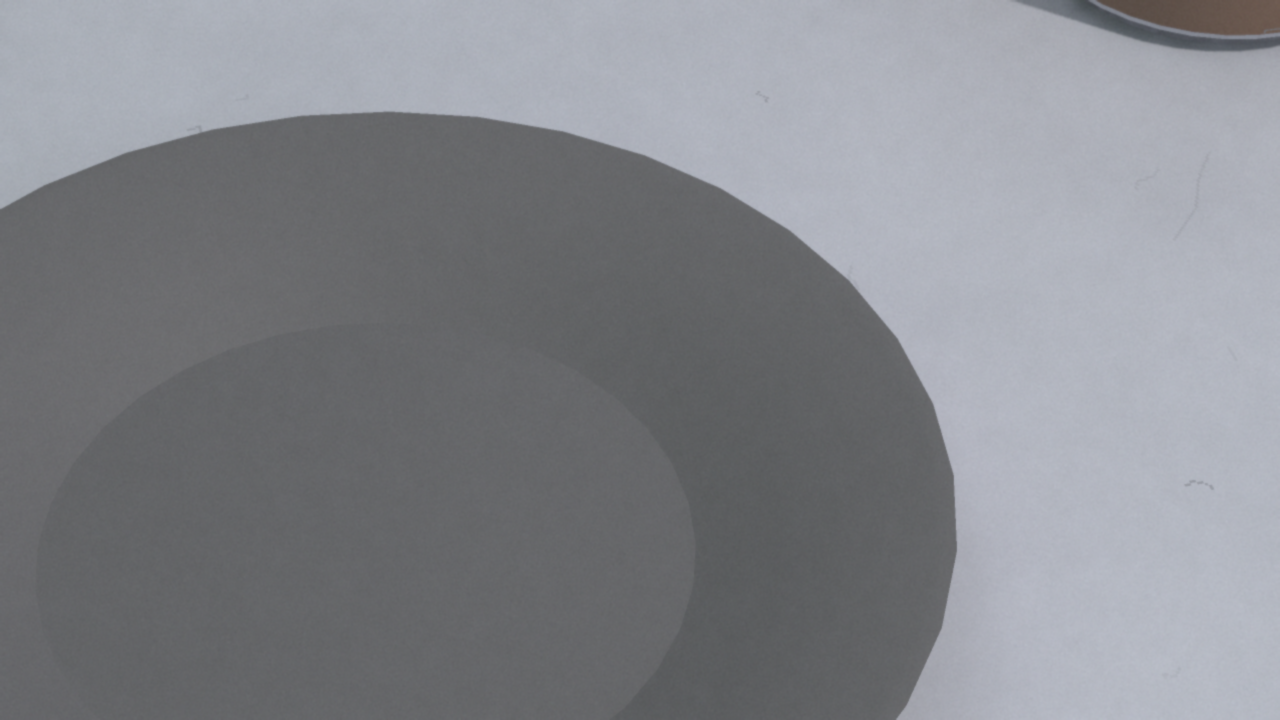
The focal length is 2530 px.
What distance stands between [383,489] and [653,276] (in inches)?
2.48

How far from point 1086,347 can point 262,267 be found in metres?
0.146

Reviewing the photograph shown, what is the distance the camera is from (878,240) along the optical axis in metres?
0.468

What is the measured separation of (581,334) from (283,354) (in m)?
0.051

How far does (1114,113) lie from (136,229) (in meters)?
0.192

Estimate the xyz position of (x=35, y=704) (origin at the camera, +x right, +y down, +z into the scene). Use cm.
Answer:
(-8.9, 5.1, 37.4)

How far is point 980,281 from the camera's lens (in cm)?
46.1

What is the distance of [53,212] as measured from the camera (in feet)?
1.439

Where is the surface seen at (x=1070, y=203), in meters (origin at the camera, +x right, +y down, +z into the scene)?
(0.081, -0.030, 0.478)

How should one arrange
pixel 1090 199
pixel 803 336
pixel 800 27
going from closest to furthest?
pixel 803 336 < pixel 1090 199 < pixel 800 27

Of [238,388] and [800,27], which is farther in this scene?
[800,27]

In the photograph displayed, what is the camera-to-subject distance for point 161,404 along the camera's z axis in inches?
16.75

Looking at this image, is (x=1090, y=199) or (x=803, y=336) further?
(x=1090, y=199)

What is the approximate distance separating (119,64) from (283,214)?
0.240ft

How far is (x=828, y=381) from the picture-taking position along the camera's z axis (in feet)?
1.371

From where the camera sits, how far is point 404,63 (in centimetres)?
50.4

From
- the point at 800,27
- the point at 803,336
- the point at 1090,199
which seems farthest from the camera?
the point at 800,27

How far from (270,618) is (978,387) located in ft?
0.429

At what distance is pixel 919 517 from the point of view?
392 millimetres

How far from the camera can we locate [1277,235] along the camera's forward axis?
47.3cm

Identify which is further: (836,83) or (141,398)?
(836,83)

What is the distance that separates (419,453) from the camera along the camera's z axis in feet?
1.374

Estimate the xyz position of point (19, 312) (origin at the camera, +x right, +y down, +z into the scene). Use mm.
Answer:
(-105, -8, 427)
